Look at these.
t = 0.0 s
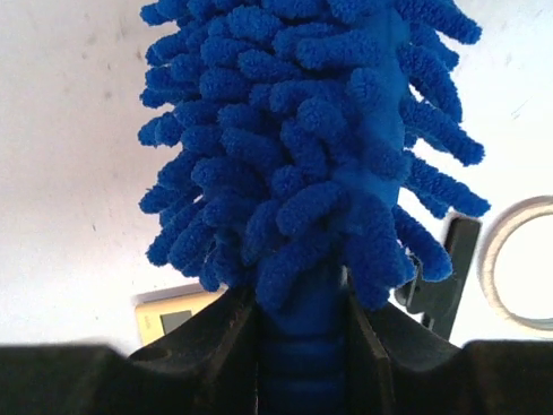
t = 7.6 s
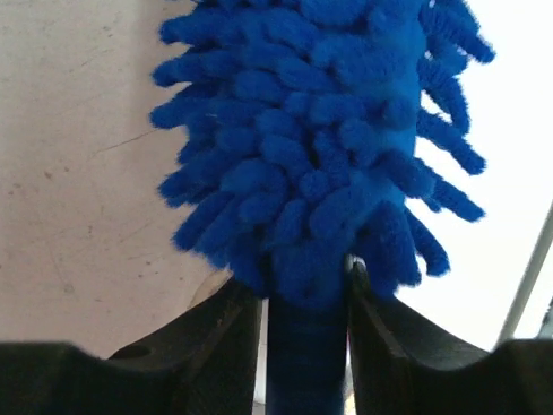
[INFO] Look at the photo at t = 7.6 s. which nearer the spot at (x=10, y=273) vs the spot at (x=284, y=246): the spot at (x=284, y=246)
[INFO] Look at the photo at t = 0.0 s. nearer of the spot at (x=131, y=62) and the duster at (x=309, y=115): the duster at (x=309, y=115)
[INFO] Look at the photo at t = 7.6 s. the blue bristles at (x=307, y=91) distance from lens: 11.5 cm
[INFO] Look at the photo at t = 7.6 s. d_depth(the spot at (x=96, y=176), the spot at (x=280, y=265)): 8.6 cm
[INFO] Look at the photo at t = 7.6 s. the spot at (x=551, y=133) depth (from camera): 17.8 cm
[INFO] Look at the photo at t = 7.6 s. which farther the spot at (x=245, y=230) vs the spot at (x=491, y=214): the spot at (x=491, y=214)
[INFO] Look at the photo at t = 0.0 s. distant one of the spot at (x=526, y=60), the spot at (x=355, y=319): the spot at (x=526, y=60)
